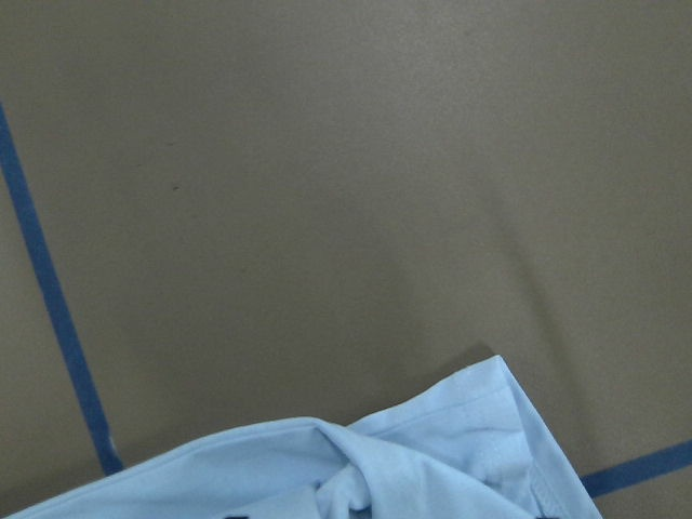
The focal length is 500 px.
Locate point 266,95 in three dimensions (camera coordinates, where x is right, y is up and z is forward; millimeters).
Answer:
(-37, 75, 231)

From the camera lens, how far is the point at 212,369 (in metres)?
0.226

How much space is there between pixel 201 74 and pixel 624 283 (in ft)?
0.692

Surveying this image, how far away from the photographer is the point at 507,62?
0.222m

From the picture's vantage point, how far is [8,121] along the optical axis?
0.795 ft

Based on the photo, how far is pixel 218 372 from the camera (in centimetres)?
22.5

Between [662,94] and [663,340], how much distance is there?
105 millimetres

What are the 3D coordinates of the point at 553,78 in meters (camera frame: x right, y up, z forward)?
(0.090, 0.079, 0.220)

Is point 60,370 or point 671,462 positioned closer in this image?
point 671,462

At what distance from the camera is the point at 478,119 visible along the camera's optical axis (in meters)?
0.222

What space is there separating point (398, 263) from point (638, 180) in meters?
0.108

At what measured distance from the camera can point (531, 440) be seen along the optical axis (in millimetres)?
206

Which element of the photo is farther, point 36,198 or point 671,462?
point 36,198

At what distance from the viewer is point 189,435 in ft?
0.737

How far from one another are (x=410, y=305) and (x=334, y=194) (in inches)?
2.37

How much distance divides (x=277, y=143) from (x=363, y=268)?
7.0cm

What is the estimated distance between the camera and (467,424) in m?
0.203

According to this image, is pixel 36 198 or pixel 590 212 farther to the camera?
pixel 36 198

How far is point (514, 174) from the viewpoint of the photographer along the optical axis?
219mm

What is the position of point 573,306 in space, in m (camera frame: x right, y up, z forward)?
(0.096, -0.021, 0.213)

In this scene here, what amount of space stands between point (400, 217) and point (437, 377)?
0.072 meters
